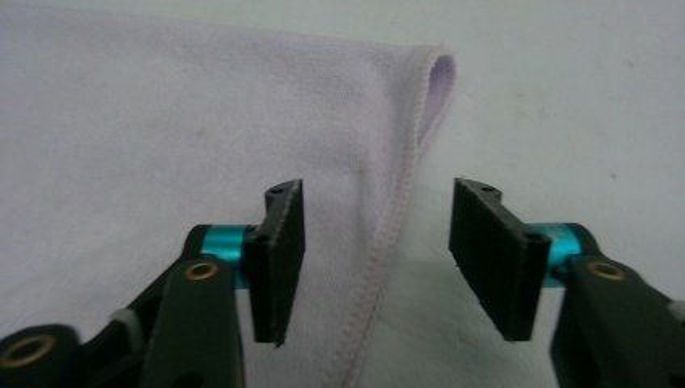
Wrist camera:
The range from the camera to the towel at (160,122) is 6.3in.
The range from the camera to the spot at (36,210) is 5.7in.
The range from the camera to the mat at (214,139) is 5.9in.
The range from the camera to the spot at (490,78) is 5.8in.
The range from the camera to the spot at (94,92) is 7.0in.
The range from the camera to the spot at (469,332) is 4.0in.
